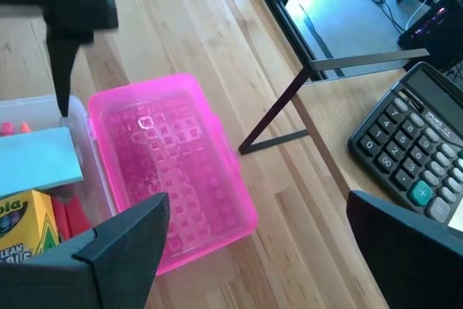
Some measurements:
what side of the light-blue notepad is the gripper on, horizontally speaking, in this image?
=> right
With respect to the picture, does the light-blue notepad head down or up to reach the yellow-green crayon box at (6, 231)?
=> down
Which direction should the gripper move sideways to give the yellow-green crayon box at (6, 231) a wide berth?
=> right
